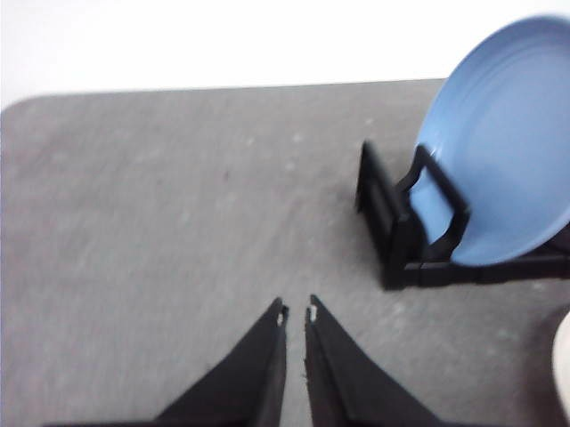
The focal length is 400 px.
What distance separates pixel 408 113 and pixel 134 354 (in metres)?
0.497

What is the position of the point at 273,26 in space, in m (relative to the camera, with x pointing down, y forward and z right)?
(-0.296, 0.644, -0.036)

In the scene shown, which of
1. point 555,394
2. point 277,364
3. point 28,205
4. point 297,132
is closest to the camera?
point 277,364

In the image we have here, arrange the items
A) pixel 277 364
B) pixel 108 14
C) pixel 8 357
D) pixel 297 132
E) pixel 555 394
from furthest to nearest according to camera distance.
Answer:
pixel 108 14 > pixel 297 132 > pixel 8 357 > pixel 555 394 > pixel 277 364

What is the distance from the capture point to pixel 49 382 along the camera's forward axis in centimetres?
27.6

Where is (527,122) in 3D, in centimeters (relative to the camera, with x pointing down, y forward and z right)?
(-7.2, 32.4, 18.4)

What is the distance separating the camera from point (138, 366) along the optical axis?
285mm

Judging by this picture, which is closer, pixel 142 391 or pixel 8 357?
pixel 142 391

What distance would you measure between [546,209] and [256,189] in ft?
0.920

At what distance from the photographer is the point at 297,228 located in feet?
1.323

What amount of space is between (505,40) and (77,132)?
1.733ft

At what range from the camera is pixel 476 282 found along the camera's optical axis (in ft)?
1.127

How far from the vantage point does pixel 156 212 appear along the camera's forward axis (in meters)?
0.423

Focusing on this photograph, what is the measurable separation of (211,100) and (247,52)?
0.099 m

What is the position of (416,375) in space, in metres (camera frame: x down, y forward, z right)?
(0.112, 0.279, 0.082)

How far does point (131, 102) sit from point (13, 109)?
0.177 meters

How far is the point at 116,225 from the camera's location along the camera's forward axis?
407 millimetres

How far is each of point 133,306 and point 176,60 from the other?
0.472m

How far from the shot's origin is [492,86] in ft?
1.200

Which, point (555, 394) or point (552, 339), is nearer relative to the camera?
point (555, 394)

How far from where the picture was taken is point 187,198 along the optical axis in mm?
442

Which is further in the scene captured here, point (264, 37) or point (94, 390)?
point (264, 37)

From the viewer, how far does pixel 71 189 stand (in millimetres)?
456
